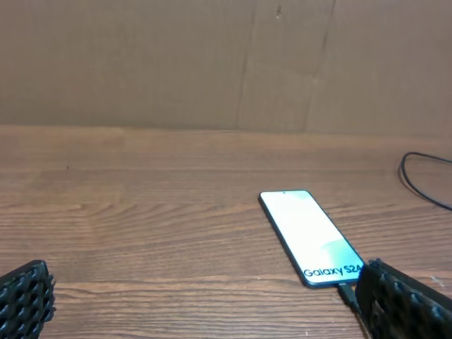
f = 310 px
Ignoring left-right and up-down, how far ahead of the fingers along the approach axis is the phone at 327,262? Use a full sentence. In the pointing direction, the distance still to close between the jaws and the phone at 327,262 is 17.3 cm.
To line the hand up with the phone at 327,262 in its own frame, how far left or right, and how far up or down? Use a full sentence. To line the gripper up with the phone at 327,262 in its own frame, it should move 13.4 cm right and 15.4 cm down.
